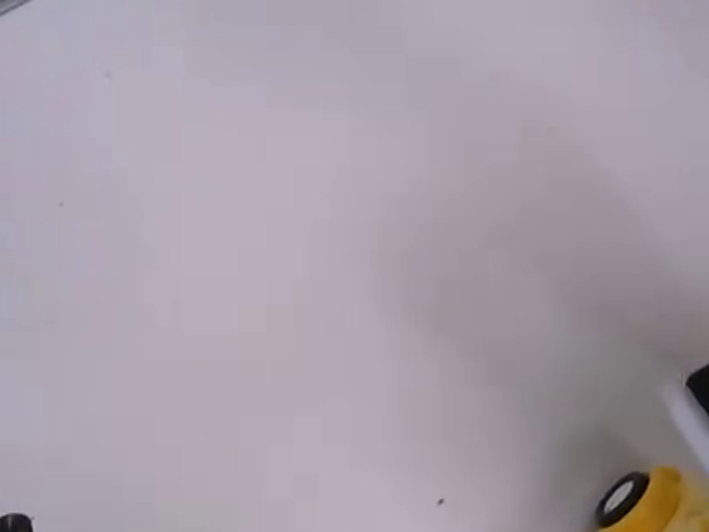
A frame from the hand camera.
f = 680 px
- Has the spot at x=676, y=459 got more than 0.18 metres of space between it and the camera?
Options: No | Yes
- Yes
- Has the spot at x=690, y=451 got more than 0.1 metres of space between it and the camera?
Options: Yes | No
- Yes
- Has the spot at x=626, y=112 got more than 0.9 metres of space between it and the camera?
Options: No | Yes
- No
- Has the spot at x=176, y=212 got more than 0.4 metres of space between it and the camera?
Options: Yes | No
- No
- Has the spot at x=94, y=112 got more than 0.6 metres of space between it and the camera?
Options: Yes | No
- No
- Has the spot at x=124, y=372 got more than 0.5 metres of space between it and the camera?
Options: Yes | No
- No
